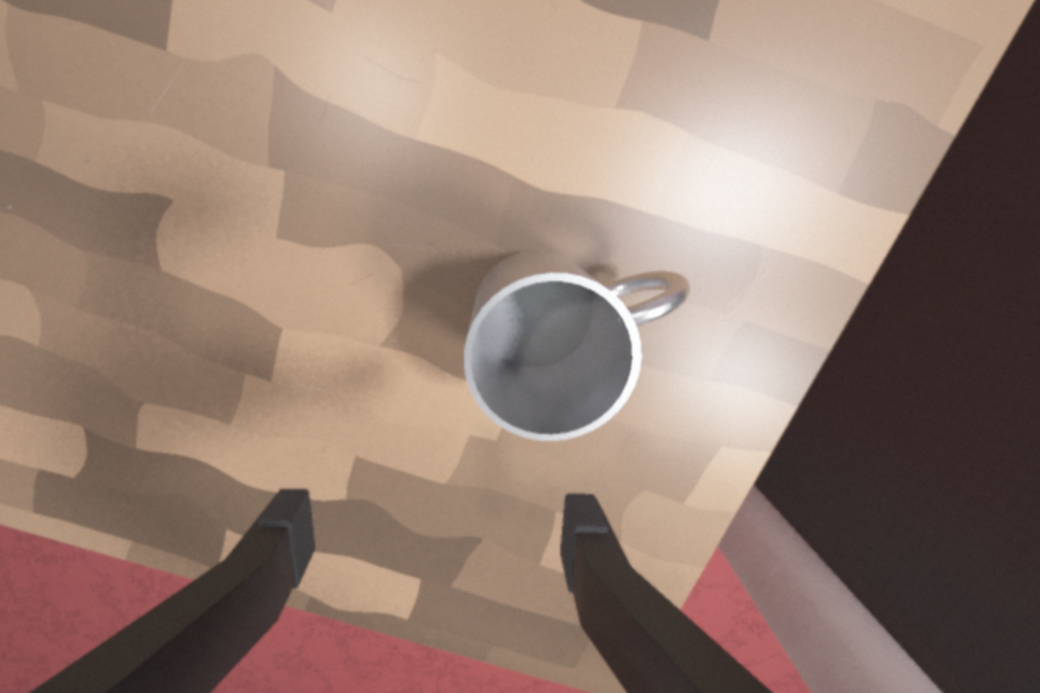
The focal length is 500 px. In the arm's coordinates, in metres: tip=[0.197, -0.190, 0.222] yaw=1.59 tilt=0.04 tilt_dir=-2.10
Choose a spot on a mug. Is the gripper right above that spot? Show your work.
Mug: at (559, 344)
Where the gripper would land: (470, 345)
Offset right in the image ≈ 0.056 m
Offset up in the image ≈ 0.003 m
Image right, in the arm's axes = (cos(yaw), sin(yaw)) = (cos(1.59), sin(1.59)) = (-0.019, 1.000)
Image up, in the arm's axes = (-sin(yaw), cos(yaw)) = (-1.000, -0.019)
Move = offset right · image right + offset up · image up = 0.056 · (-0.019, 1.000) + 0.003 · (-1.000, -0.019) = (-0.004, 0.056) m
Target = tip + move = (0.197, -0.190) + (-0.004, 0.056) = (0.193, -0.134) m
Length of the move = √((-0.004)² + 0.056²) = 0.056 m
Lined up (within 0.02 m)? 0.056 ≥ 0.02, so no
